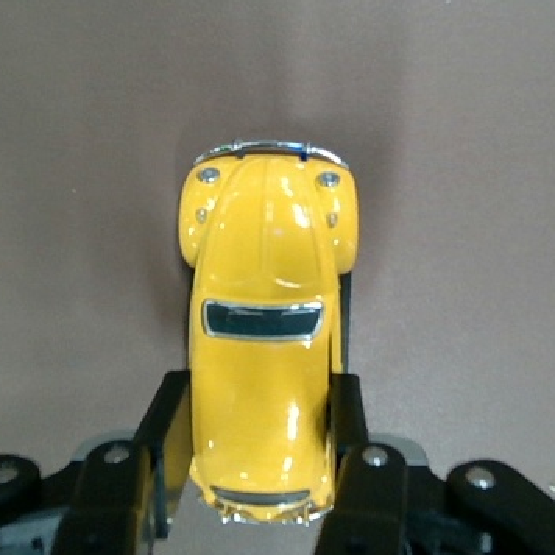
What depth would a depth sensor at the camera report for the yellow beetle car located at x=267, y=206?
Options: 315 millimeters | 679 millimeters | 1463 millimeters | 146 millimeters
146 millimeters
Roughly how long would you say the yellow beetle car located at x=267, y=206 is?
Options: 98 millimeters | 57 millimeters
98 millimeters
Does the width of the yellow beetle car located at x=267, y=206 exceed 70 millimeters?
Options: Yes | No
No
